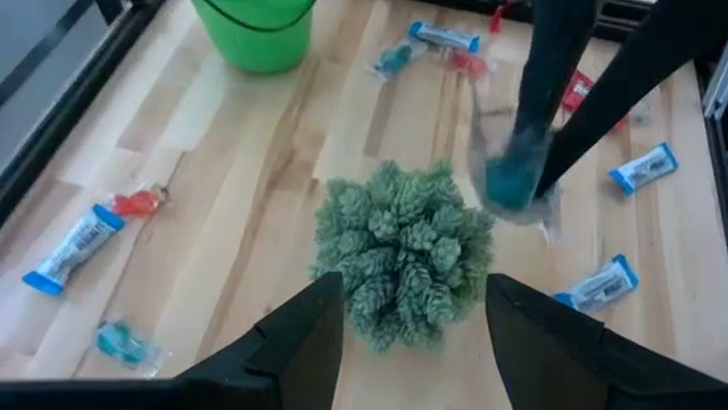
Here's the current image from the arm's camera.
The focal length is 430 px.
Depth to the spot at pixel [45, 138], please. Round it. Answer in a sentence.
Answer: The spot at pixel [45, 138] lies at roughly 45cm from the camera.
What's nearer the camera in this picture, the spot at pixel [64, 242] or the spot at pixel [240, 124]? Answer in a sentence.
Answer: In the depth comparison of the spot at pixel [64, 242] and the spot at pixel [240, 124], the closer one is the spot at pixel [64, 242].
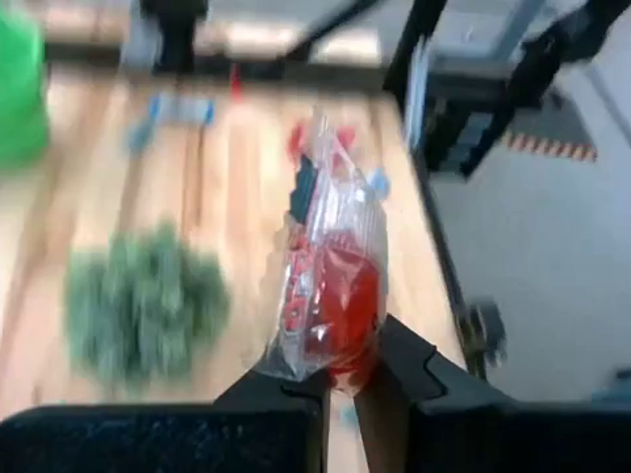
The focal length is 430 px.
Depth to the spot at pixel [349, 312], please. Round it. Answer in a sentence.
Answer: The spot at pixel [349, 312] lies at roughly 9cm from the camera.
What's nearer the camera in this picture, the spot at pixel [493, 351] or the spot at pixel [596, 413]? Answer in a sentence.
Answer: In the depth comparison of the spot at pixel [493, 351] and the spot at pixel [596, 413], the closer one is the spot at pixel [596, 413].
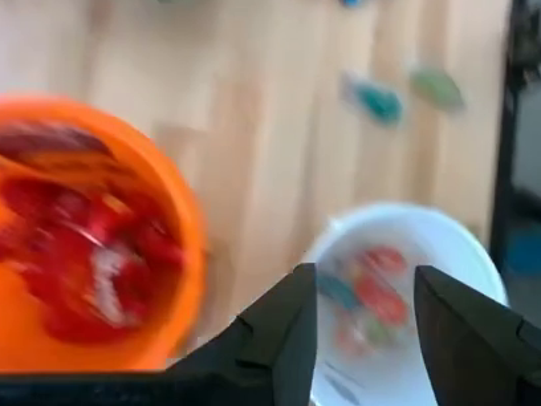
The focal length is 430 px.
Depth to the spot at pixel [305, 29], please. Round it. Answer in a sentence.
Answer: The spot at pixel [305, 29] lies at roughly 39cm from the camera.
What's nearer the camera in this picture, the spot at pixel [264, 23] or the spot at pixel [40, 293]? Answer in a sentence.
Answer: In the depth comparison of the spot at pixel [264, 23] and the spot at pixel [40, 293], the closer one is the spot at pixel [40, 293].
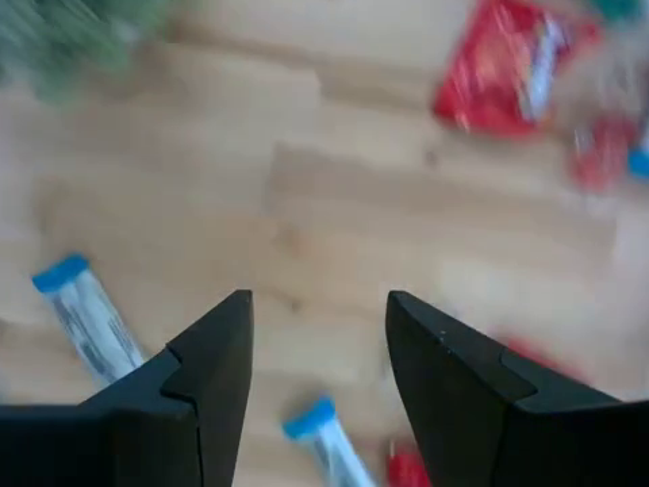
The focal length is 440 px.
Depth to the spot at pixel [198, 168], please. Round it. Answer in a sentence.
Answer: The spot at pixel [198, 168] lies at roughly 25cm from the camera.
